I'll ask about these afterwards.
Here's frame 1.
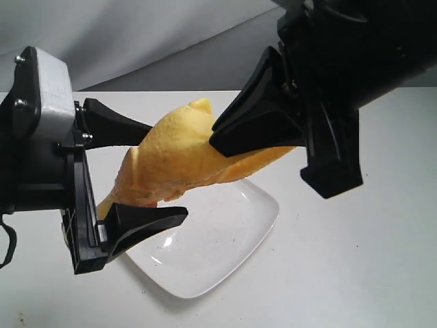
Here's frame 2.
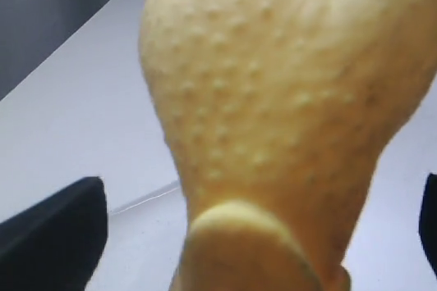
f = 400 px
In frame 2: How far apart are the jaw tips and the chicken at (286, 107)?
5.3 cm.
